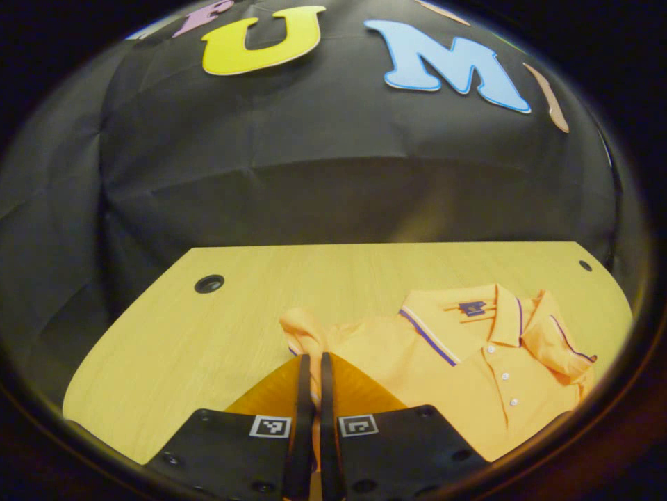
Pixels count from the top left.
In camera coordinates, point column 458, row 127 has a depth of 32.3 centimetres.
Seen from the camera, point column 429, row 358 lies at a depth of 18.7 centimetres.
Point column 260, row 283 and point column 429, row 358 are 26.1 centimetres apart.
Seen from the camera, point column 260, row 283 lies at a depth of 32.4 centimetres.
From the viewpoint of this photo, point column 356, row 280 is 32.6 centimetres away.
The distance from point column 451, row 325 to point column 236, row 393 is 24.1 centimetres.
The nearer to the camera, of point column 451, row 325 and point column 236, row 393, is point column 236, row 393.
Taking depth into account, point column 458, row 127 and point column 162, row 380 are 63.9 centimetres apart.
